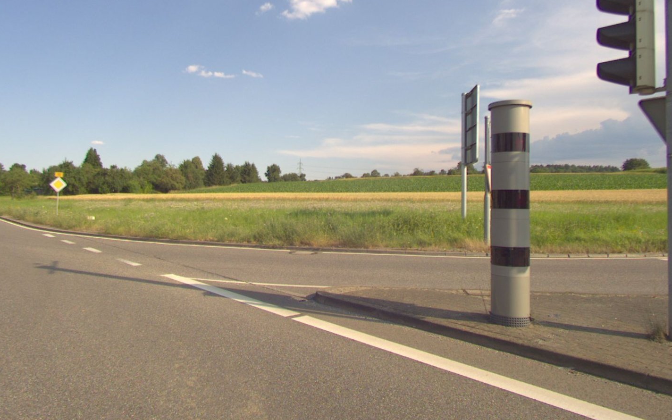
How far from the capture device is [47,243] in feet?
48.0

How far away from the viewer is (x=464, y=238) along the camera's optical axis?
13871mm

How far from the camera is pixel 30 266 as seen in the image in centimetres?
968

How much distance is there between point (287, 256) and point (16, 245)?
29.0ft

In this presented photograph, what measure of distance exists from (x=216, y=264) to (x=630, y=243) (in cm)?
1058

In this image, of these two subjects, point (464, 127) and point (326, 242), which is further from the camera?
point (464, 127)

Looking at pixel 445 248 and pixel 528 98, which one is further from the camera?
pixel 445 248

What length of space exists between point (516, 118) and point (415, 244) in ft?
27.2

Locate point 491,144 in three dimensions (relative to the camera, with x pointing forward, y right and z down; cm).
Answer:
(1306, 421, -176)

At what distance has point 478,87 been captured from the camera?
15.6m

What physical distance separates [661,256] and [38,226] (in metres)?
24.4

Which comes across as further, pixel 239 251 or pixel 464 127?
pixel 464 127

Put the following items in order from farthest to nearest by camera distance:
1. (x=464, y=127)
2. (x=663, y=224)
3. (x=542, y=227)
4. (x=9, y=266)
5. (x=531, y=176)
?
1. (x=464, y=127)
2. (x=542, y=227)
3. (x=663, y=224)
4. (x=9, y=266)
5. (x=531, y=176)

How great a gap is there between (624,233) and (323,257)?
849 cm

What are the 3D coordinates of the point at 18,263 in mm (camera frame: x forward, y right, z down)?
(10076, -7026, 1158)

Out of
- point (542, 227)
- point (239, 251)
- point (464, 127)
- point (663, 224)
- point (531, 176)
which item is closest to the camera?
point (531, 176)

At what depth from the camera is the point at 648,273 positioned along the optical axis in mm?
9674

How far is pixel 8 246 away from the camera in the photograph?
538 inches

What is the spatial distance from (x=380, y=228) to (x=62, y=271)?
810 cm

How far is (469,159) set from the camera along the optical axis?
1715 centimetres

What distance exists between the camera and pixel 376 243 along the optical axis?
13.3m

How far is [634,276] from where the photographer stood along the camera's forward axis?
29.9 ft

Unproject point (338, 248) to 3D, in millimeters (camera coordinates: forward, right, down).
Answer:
(12977, 60, 1013)
